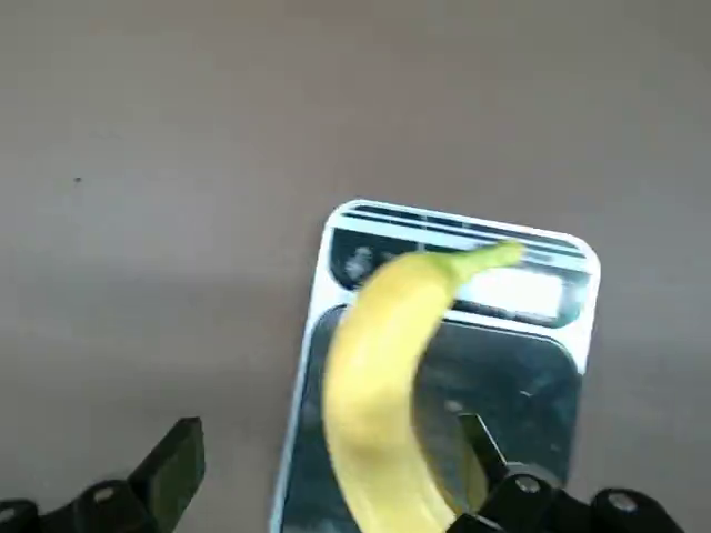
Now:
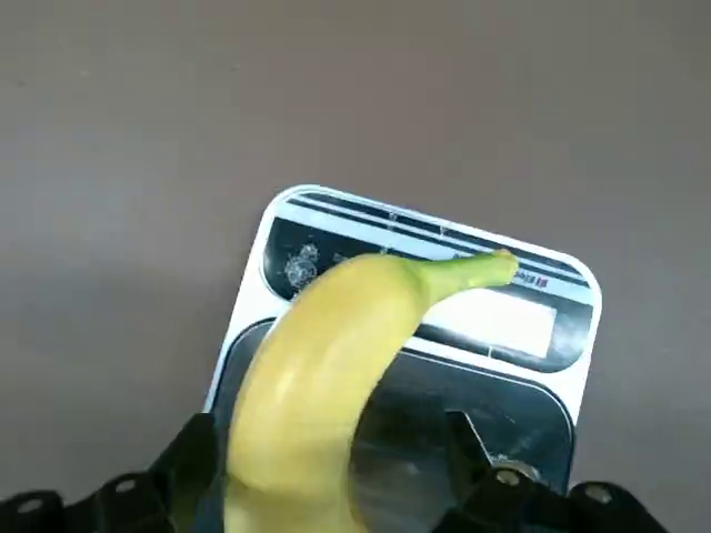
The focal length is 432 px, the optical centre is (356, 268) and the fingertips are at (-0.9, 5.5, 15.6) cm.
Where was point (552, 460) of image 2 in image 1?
[564, 394]
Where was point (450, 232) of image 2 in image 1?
[471, 226]
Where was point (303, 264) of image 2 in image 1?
[360, 262]
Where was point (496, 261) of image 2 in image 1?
[506, 248]
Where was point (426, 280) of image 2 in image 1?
[453, 269]
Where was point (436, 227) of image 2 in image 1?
[459, 223]
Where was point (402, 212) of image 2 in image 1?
[433, 214]
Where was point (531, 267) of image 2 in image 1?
[538, 246]
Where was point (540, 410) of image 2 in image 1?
[552, 357]
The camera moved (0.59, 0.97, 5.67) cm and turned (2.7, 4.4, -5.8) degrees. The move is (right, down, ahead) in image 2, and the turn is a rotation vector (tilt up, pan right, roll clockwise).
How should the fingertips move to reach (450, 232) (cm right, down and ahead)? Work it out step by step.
Same point in image 1: (471, 226)
Lens distortion: small
Corrected for the turn = (471, 226) rotated by (-2.7, -4.4, 5.8) degrees = (438, 257)
Shift in y = 257 - 232 = 25 px
Pixels from centre = 257 - 268 = -11 px
Depth = (focal length * move down - pixels from centre * move ahead) / shift = (432 * 0.97 - (-11) * 5.67) / 25 = (419.04 - (-62.37)) / 25 = 481.41 / 25 = 19.3 cm
Right of the camera = (x - centre x) * depth / focal length = (450 - 356) * 19.3 / 432 = 4.2 cm
Down from the camera = (y - centre y) * depth / focal length = (232 - 268) * 19.3 / 432 = -1.6 cm
From the fingertips = (right, down, depth) - fingertips = (4.2, -1.6, 19.3) - (-0.9, 5.5, 15.6) = (5.1, -7.1, 3.7) cm
Would closing now pinch that exact spot? no
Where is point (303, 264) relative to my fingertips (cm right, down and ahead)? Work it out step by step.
Same point in image 1: (360, 262)
Lens distortion: small
Corrected for the turn = (360, 262) rotated by (-2.7, -4.4, 5.8) degrees = (326, 281)
Shift in x = 326 - 303 = 23 px
Pixels from centre = 326 - 356 = -30 px
Depth = (focal length * move right - pixels from centre * move ahead) / shift = (432 * 0.59 - (-30) * 5.67) / 23 = (254.88 - (-170.1)) / 23 = 424.98 / 23 = 18.5 cm
Right of the camera = (x - centre x) * depth / focal length = (303 - 356) * 18.5 / 432 = -2.3 cm
Down from the camera = (y - centre y) * depth / focal length = (264 - 268) * 18.5 / 432 = -0.2 cm
From the fingertips = (right, down, depth) - fingertips = (-2.3, -0.2, 18.5) - (-0.9, 5.5, 15.6) = (-1.4, -5.7, 2.9) cm
Would closing now pinch that exact spot? no
